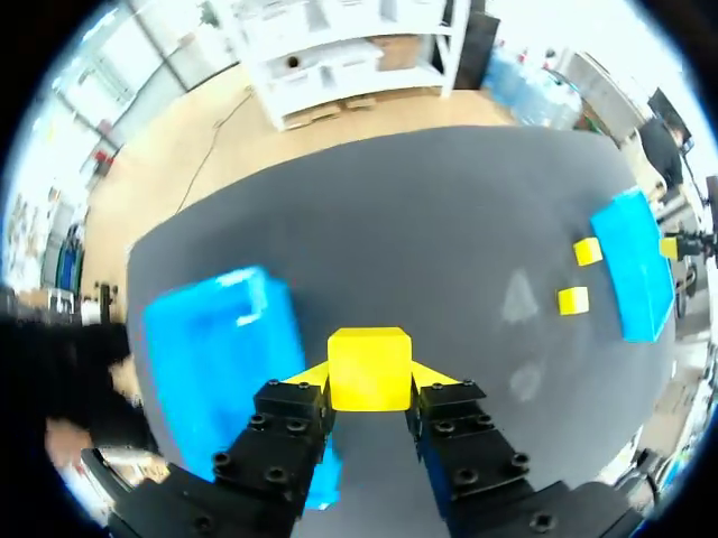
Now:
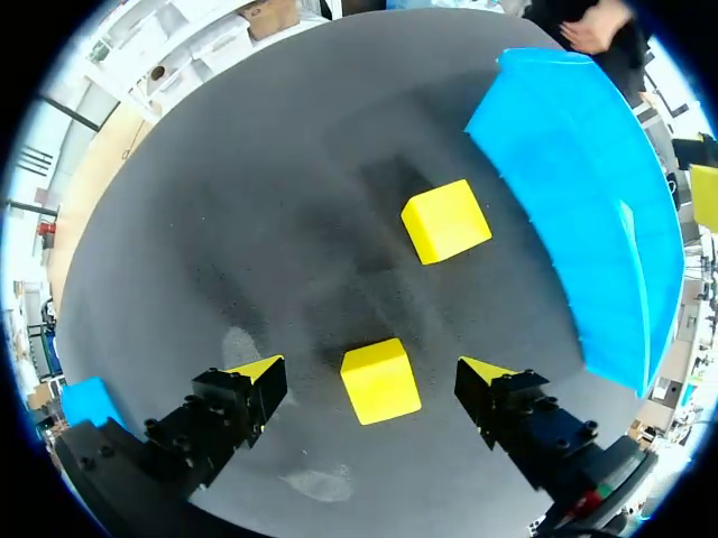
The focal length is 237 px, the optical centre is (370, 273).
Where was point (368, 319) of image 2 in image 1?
[565, 280]
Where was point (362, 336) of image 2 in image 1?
[563, 286]
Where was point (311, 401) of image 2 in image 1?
[544, 314]
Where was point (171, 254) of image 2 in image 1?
[483, 219]
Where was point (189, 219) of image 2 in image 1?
[496, 207]
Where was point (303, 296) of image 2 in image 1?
[548, 263]
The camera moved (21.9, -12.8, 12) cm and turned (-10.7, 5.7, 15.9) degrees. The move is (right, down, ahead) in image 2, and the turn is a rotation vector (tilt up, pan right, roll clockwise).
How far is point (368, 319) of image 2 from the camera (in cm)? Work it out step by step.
Match in image 1: (565, 280)
Lens distortion: too large to triangulate
Depth by eye ≈ 12.6 cm
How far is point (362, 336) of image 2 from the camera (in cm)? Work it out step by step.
Match in image 1: (563, 286)
Lens distortion: too large to triangulate
Depth by eye ≈ 12.5 cm
